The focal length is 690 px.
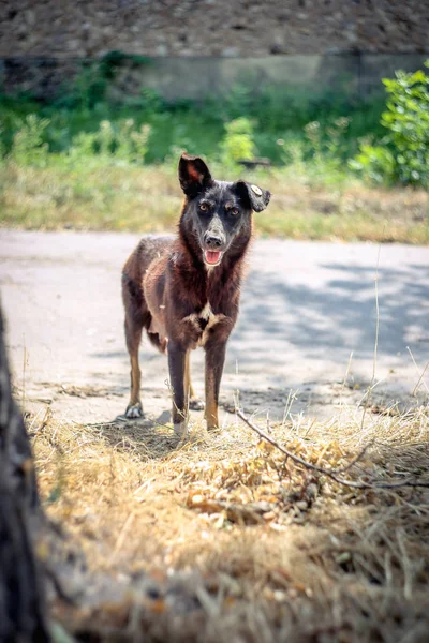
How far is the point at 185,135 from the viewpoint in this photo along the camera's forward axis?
48.2ft

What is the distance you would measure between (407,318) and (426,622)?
477 cm

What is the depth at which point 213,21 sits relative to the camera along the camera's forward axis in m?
15.3

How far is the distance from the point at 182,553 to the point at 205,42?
49.9 ft

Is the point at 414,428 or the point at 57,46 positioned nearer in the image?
the point at 414,428

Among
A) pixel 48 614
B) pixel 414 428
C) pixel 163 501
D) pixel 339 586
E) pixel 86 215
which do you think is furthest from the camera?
pixel 86 215

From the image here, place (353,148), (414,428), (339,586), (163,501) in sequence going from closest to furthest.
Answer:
(339,586), (163,501), (414,428), (353,148)

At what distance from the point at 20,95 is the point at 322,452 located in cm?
1550

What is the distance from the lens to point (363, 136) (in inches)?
580

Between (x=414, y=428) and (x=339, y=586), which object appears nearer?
(x=339, y=586)

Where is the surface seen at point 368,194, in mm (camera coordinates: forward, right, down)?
(11133, 2473, -2042)

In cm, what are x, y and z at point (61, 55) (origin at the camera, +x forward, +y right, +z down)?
(1680, -370, -646)

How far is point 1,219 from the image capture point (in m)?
9.79

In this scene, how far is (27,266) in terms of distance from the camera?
785 centimetres

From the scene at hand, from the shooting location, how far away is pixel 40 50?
16.4 metres

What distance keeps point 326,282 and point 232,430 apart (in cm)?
406

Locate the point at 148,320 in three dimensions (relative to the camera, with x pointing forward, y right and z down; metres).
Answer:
(5.09, -0.48, 0.00)

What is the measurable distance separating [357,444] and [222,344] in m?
1.18

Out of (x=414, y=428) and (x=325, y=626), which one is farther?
(x=414, y=428)

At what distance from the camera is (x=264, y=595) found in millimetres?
2105

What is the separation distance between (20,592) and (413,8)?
50.1ft

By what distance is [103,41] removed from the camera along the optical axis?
53.5 ft

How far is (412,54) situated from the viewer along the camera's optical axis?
15.4m
